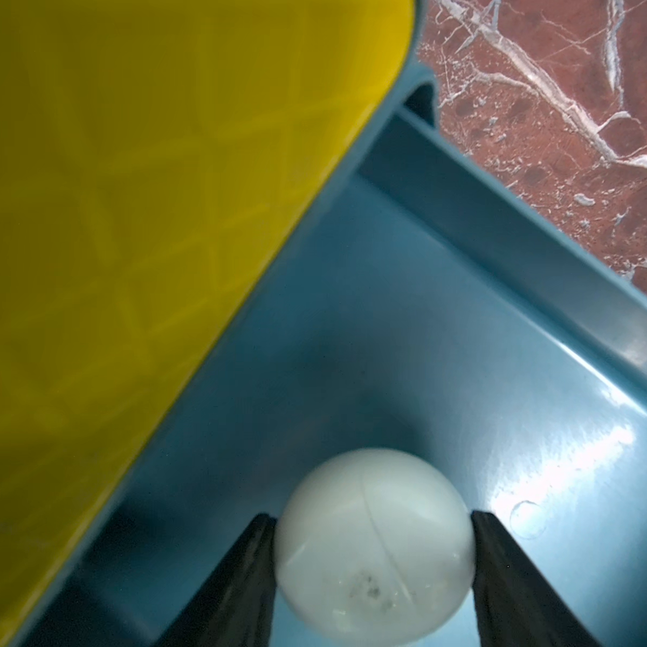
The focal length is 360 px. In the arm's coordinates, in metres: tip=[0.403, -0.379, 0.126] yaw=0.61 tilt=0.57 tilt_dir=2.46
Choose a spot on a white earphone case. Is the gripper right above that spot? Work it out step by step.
White earphone case: at (373, 555)
Going straight down, the gripper lands at: (373, 526)
Error right in the image ≈ 0.003 m
Error up in the image ≈ -0.001 m
Image right, in the arm's axes = (cos(yaw), sin(yaw)) = (cos(0.61), sin(0.61)) = (0.820, 0.573)
Image up, in the arm's axes = (-sin(yaw), cos(yaw)) = (-0.573, 0.820)
Move = error right * image right + error up * image up = 0.003 * (0.820, 0.573) + (-0.001) * (-0.573, 0.820) = (0.003, 0.001) m
New position = tip + move = (0.403, -0.379) + (0.003, 0.001) = (0.406, -0.378) m
Distance to move = sqrt(0.003^2 + 0.001^2) = 0.003 m
Lined up (within 0.02 m)? 0.003 < 0.02, so yes
